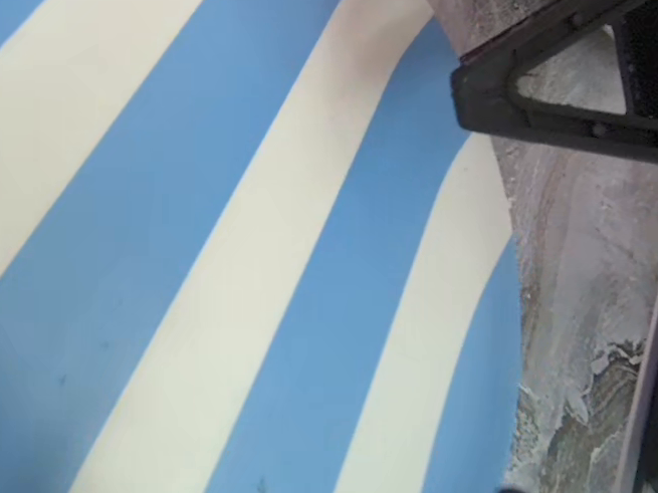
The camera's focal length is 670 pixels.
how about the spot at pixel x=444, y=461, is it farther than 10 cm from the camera yes
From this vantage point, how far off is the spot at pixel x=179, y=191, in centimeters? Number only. 15.5
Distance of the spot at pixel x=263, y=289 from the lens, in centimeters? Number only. 17.0
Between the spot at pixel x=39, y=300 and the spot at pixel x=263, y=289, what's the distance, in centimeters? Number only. 6.0
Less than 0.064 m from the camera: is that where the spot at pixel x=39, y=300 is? no
